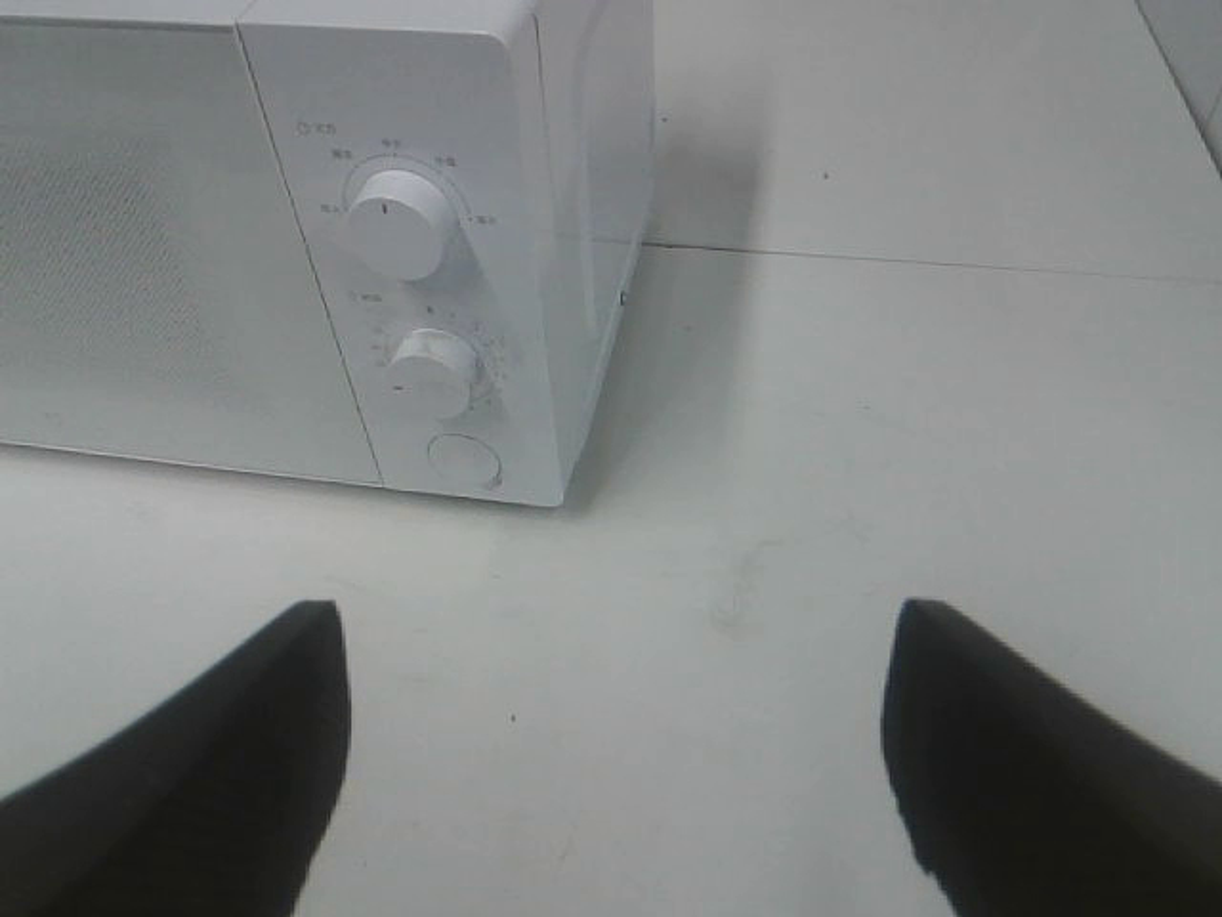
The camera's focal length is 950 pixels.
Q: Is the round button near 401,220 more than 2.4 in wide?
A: nope
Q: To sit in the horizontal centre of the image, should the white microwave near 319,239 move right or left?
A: right
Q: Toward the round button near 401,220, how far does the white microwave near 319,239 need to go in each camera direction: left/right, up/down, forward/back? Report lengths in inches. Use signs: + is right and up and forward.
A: (1.6, 0.0, -1.4)
